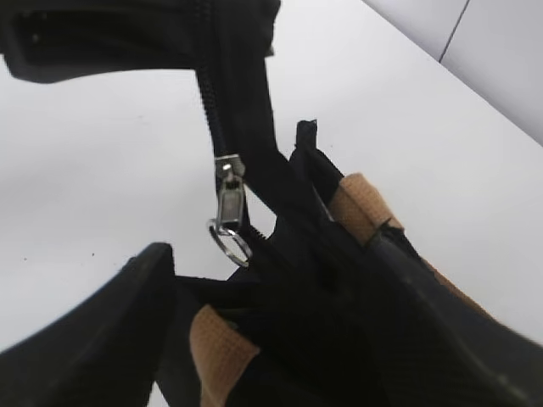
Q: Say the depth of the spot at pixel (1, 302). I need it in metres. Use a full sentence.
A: From where the picture was taken, the spot at pixel (1, 302) is about 0.34 metres away.
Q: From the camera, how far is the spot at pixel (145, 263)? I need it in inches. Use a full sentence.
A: The distance from the camera to the spot at pixel (145, 263) is 4 inches.
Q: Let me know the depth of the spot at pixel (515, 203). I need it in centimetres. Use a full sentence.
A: The range from the camera to the spot at pixel (515, 203) is 41 centimetres.
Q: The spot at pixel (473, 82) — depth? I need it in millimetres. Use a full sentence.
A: Measured from the camera, the spot at pixel (473, 82) is 535 millimetres away.
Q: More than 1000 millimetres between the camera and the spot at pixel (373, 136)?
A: no
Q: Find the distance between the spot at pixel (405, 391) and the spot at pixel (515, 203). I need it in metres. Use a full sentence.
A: Between the spot at pixel (405, 391) and the spot at pixel (515, 203), the distance is 0.38 metres.
